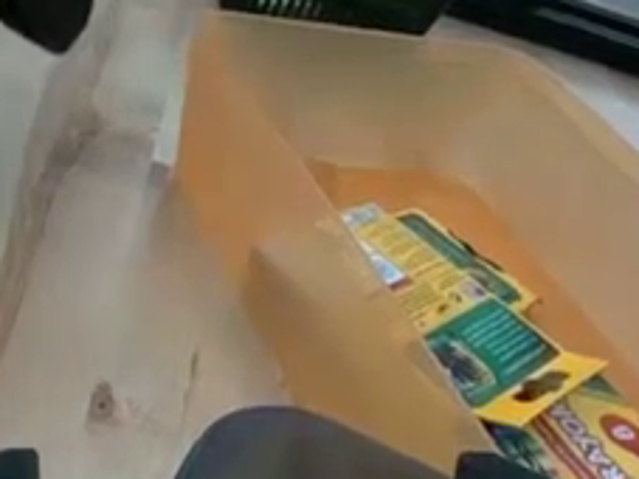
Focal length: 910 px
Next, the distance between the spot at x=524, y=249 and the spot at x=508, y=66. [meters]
About 0.09 meters
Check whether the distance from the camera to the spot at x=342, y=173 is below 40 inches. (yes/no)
Yes
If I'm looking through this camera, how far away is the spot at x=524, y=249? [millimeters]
About 462 millimeters
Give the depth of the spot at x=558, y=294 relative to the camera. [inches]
About 17 inches
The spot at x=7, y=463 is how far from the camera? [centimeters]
About 10 centimeters
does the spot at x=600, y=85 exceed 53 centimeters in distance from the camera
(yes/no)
Yes
